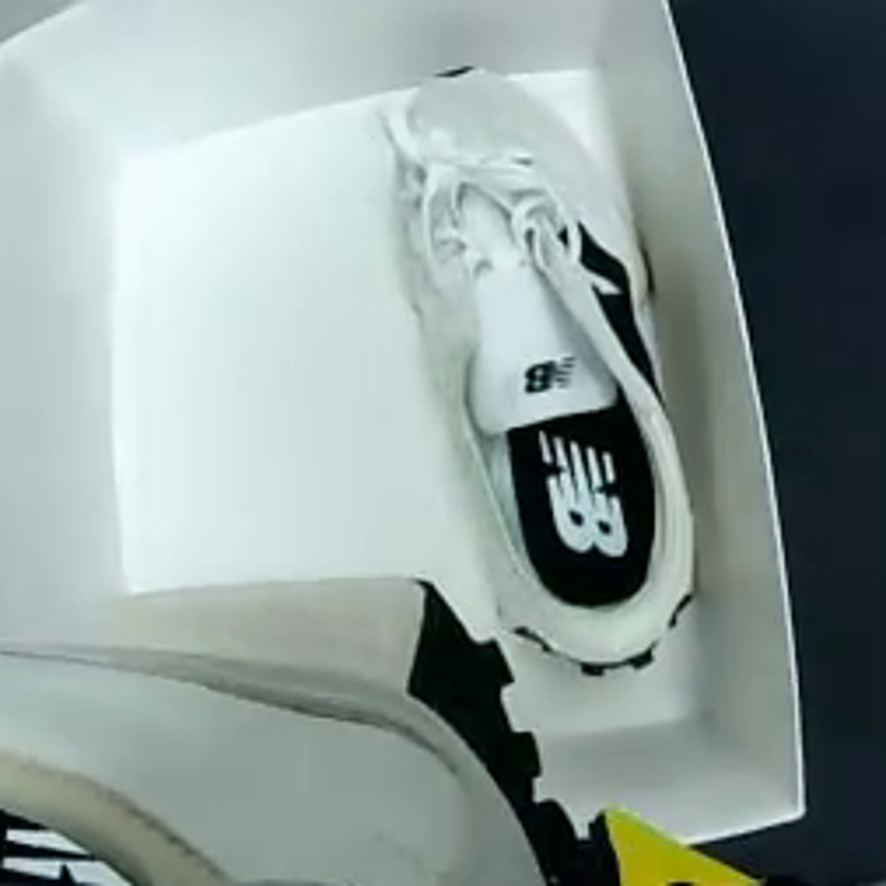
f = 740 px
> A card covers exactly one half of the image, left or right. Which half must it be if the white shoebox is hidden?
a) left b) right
a)
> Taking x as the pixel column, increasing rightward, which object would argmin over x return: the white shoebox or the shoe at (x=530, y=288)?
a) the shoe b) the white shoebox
b)
